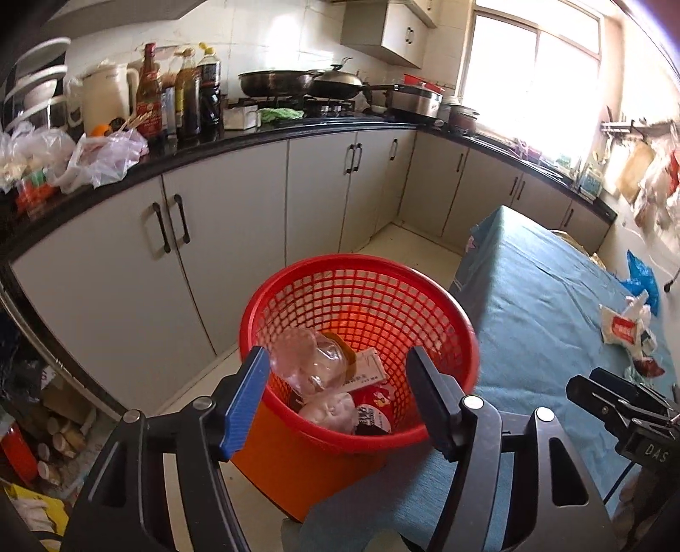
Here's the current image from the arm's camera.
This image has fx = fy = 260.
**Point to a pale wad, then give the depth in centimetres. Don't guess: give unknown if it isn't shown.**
329,409, 26.0 cm

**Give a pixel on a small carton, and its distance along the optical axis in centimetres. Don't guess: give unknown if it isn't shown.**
365,374, 31.8 cm

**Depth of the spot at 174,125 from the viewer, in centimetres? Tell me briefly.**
Estimated at 46.4 cm.

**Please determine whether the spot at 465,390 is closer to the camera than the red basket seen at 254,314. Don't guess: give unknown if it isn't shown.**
Yep.

